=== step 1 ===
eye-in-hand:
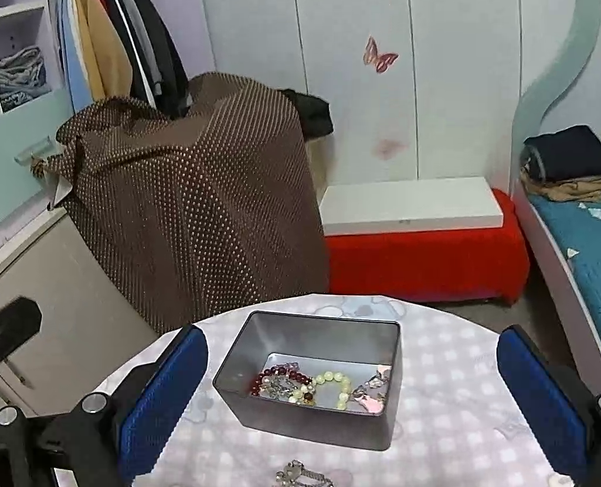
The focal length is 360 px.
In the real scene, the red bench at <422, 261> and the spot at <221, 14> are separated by 115.0 cm, point to point.
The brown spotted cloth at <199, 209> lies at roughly 69.2 cm from the camera.
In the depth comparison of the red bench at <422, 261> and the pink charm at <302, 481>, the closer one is the pink charm.
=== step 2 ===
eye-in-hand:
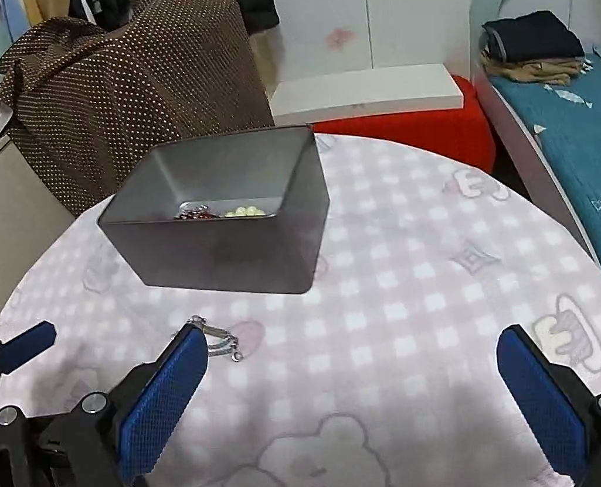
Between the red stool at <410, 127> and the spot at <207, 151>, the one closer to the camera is the spot at <207, 151>.
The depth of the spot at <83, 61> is 54.4 cm.
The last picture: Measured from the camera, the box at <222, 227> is 19.3 cm away.
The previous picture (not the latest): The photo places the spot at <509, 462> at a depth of 21.5 cm.
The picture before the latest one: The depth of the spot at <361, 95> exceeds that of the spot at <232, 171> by 47.6 cm.
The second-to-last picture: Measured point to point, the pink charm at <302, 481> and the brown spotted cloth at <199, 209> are 54.6 cm apart.
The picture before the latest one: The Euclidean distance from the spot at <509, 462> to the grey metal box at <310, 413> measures 16.7 cm.
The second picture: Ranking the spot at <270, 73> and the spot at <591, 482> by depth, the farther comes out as the spot at <270, 73>.
